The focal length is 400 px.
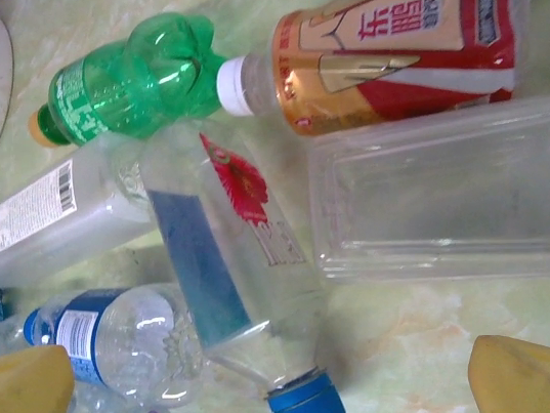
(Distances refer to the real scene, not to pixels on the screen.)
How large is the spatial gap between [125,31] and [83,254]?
179 mm

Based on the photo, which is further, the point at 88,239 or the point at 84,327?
the point at 88,239

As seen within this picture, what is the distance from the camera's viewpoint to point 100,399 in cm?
22.7

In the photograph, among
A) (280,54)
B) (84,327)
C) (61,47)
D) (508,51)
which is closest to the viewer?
(508,51)

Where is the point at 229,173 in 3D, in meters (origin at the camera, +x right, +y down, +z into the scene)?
(-0.021, -0.015, 0.188)

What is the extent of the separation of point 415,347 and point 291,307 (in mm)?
62

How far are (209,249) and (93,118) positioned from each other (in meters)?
0.12

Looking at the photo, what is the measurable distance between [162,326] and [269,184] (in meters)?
0.10

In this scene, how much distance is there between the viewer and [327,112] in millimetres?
169

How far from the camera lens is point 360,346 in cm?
19.4

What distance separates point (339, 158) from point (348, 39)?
48 millimetres

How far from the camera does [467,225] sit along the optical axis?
17.8 cm

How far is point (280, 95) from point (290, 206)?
6.9 centimetres

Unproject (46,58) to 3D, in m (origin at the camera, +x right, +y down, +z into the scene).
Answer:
(-0.216, -0.140, 0.367)

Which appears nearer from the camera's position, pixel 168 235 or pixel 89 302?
pixel 168 235

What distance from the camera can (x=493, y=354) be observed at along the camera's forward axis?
86 mm

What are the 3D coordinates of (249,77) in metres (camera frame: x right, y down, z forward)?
(-0.013, -0.063, 0.193)

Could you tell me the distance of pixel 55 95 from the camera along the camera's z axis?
0.794 ft

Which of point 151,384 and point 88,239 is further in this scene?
point 88,239

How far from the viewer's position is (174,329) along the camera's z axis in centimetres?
19.5

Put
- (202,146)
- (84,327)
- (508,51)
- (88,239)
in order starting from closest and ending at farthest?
1. (508,51)
2. (202,146)
3. (84,327)
4. (88,239)

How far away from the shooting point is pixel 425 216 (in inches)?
7.34

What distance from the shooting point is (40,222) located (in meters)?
0.24
